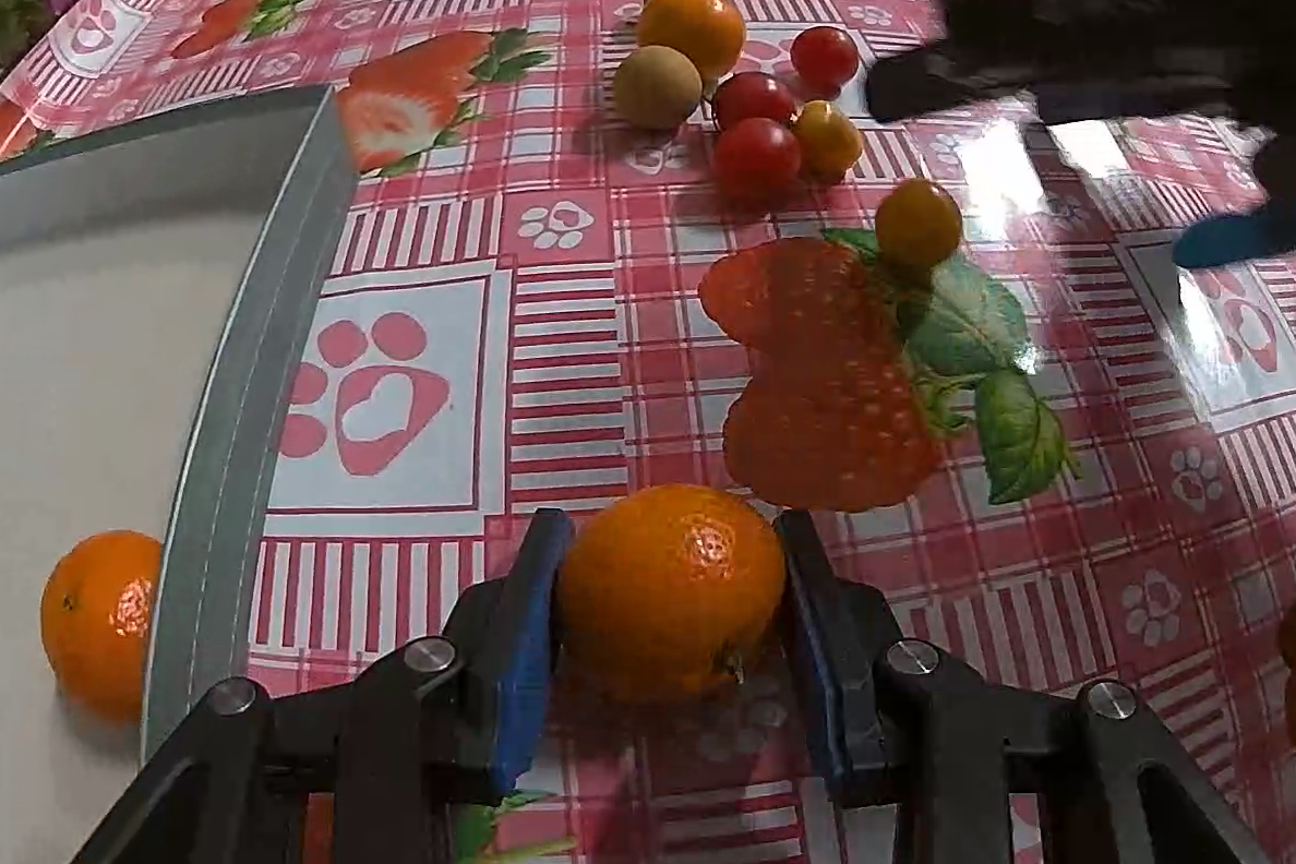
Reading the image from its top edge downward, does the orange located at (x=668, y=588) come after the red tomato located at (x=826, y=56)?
yes
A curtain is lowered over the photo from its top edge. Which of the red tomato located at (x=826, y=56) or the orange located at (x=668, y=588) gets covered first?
the red tomato
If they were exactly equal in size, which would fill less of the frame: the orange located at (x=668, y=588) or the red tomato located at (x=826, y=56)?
the red tomato
